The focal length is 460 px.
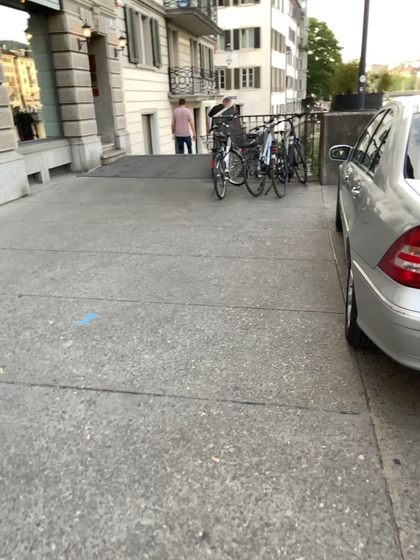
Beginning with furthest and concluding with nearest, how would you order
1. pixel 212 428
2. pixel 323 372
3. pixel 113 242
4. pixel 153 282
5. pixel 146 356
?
pixel 113 242
pixel 153 282
pixel 146 356
pixel 323 372
pixel 212 428

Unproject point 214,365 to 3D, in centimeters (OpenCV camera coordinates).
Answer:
(2, 50, 264)

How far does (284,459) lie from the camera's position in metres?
1.95

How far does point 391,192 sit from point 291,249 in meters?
2.37

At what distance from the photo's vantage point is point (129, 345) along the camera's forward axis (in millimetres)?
2879

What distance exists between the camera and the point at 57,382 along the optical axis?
2514 millimetres

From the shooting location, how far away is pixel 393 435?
2084 mm

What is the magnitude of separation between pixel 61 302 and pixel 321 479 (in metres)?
2.37

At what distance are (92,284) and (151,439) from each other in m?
2.00

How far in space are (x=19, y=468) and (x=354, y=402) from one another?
1.56 m

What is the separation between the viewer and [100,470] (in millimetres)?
1915

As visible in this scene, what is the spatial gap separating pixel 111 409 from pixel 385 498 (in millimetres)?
1280

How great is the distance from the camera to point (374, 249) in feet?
6.93

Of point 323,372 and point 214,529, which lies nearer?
point 214,529

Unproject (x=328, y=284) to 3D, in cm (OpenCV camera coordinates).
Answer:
(95, 5, 374)

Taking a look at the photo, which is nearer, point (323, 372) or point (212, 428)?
point (212, 428)

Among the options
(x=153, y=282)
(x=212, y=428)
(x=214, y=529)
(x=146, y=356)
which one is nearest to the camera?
(x=214, y=529)

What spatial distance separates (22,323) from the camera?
318 cm

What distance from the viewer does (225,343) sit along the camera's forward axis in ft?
9.45

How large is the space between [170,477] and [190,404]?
0.47 meters

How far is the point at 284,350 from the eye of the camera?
9.16 feet

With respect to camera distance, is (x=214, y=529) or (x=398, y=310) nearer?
(x=214, y=529)

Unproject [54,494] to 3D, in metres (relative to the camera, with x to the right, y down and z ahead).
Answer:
(-0.61, 0.84, 1.81)
